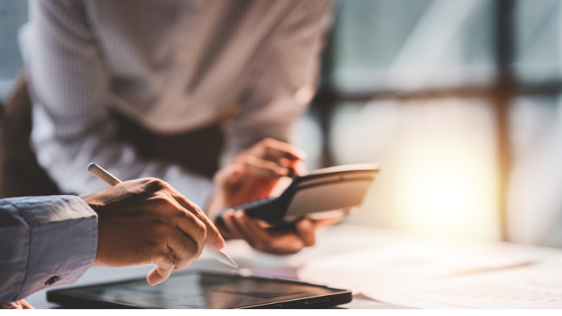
To grasp the shirt cuff located at (58, 240), the gripper must open about 73 mm.
The breadth of the pen held in hand is about 9 mm.
The object referred to as the pen held in hand is roughly 154 mm long.
The maximum extent of the tablet located at (202, 293) is roughly 274 mm.
